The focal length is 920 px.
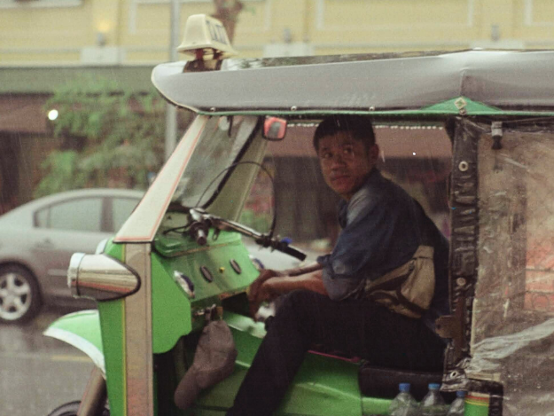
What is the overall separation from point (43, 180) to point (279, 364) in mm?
14249

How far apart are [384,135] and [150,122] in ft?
38.4

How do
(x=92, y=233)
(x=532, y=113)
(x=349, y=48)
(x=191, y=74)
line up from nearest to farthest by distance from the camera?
(x=532, y=113), (x=191, y=74), (x=92, y=233), (x=349, y=48)

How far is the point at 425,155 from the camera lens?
5230 millimetres

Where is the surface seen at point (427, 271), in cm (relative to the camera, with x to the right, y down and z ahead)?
(61, 26, 374)

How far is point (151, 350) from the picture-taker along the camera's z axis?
3.56m

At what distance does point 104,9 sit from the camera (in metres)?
19.2

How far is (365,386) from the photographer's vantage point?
3637 mm

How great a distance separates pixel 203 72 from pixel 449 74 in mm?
969

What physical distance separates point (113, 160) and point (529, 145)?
13.2 meters

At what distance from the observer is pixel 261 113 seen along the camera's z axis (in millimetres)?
3311

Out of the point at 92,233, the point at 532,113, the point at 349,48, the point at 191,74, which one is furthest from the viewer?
the point at 349,48

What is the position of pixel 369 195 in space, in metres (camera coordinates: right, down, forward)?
(0.38, -0.05, 3.82)

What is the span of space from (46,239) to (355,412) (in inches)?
320

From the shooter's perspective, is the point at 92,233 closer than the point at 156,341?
No

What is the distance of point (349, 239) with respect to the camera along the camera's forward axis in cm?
371

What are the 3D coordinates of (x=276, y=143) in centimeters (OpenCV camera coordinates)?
(0, -35, 497)

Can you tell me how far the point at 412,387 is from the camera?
11.9ft

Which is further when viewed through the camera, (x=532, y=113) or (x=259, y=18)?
(x=259, y=18)

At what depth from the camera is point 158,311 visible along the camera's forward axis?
11.8 feet

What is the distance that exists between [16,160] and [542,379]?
60.7ft

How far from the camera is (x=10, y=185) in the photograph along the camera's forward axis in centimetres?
2024

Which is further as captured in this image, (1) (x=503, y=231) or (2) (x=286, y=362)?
(2) (x=286, y=362)
